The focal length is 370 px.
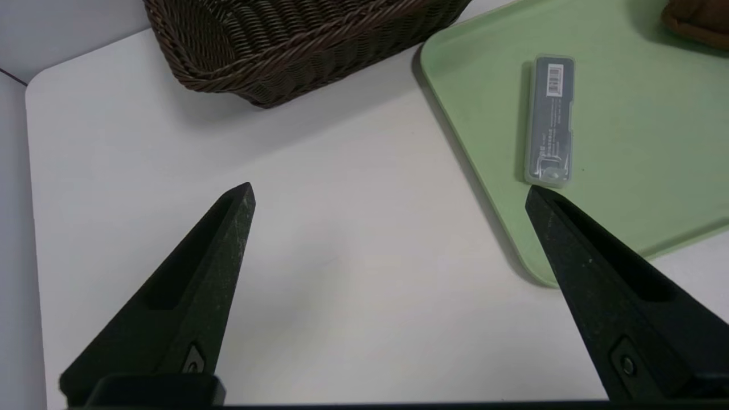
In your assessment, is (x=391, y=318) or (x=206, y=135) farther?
(x=206, y=135)

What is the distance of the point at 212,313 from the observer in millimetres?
86

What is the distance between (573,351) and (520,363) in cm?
4.1

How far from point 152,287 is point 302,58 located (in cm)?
24.3

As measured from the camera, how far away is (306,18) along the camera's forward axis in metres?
0.392

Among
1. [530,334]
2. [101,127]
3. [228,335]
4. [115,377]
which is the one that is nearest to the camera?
[115,377]

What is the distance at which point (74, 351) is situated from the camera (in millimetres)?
334

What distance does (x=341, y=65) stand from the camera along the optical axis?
1.142ft

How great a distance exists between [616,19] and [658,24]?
0.036 meters

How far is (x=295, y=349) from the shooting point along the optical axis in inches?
12.14

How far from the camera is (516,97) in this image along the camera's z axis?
34.5 centimetres

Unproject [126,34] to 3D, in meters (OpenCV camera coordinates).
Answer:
(-0.285, -0.208, 0.436)

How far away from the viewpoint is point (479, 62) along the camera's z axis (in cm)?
36.1

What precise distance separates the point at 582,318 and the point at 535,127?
0.263m

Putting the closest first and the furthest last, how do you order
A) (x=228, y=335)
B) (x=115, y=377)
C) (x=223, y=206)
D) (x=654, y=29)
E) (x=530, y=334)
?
(x=115, y=377) → (x=223, y=206) → (x=530, y=334) → (x=228, y=335) → (x=654, y=29)

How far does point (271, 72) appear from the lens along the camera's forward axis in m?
0.281

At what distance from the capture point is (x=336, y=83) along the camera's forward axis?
1.245 feet

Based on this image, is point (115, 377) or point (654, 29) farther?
point (654, 29)

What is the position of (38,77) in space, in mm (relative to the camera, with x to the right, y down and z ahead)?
(-393, -157, 439)

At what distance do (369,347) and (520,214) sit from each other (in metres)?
0.169

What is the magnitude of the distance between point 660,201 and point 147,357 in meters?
0.371

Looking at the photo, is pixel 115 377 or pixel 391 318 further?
pixel 391 318

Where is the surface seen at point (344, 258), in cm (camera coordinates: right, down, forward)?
(-1.7, 4.5, 32.5)
